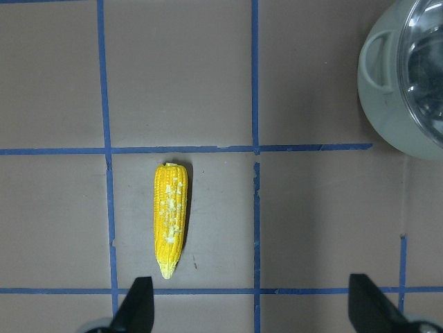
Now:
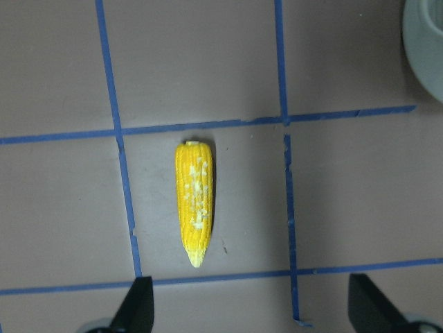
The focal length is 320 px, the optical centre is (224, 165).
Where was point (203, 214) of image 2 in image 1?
[175, 229]
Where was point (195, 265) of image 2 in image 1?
[165, 277]
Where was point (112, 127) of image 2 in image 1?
[103, 146]
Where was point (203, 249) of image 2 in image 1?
[174, 262]
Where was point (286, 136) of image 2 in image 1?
[256, 163]
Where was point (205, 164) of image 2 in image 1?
[181, 184]
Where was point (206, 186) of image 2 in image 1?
[180, 205]
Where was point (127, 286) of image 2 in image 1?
[103, 294]
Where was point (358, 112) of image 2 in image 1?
[320, 147]
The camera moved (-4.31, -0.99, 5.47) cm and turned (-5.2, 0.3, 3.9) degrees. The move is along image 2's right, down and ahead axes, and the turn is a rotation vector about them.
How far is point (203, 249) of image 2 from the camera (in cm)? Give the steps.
Same point in image 1: (174, 262)
Lens distortion: small
With the camera's turn undone = (174, 262) rotated by (5.2, -0.3, -3.9) degrees = (179, 234)
Parallax in x = 179 - 203 = -24 px
Pixels from centre = 179 - 224 = -45 px
Depth = (focal length · move right - pixels from centre · move ahead) / parallax = (320 · (-4.31) - (-45) · 5.47) / (-24) = (-1379.2 - (-246.15)) / (-24) = -1133.05 / (-24) = 47.2 cm
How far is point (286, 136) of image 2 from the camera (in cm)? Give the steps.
Same point in image 1: (256, 163)
Lens distortion: small
With the camera's turn undone = (256, 163) rotated by (5.2, -0.3, -3.9) degrees = (253, 132)
Parallax in x = 253 - 286 = -33 px
Pixels from centre = 253 - 224 = 29 px
Depth = (focal length · move right - pixels from centre · move ahead) / parallax = (320 · (-4.31) - 29 · 5.47) / (-33) = (-1379.2 - 158.63) / (-33) = -1537.83 / (-33) = 46.6 cm
